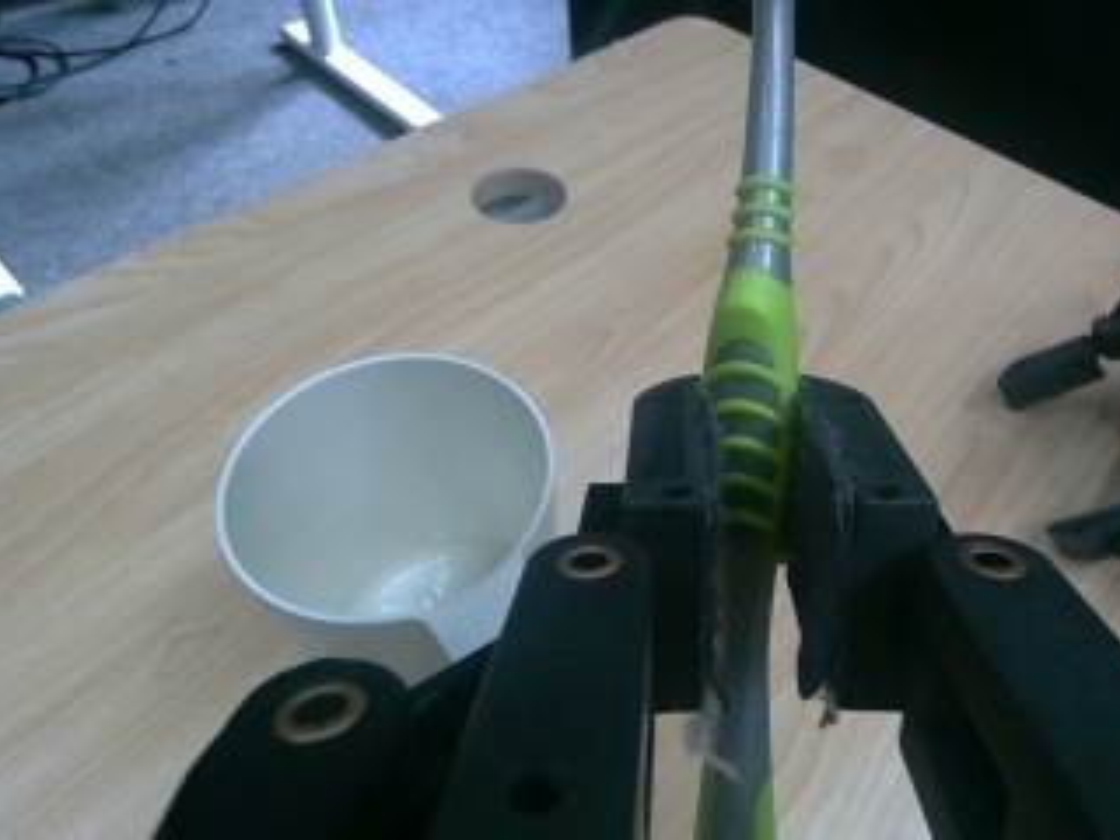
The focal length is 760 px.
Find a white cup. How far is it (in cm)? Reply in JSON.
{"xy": [383, 498], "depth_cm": 22.6}
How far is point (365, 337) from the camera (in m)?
0.329
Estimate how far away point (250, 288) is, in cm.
34.1
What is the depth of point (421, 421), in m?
0.211
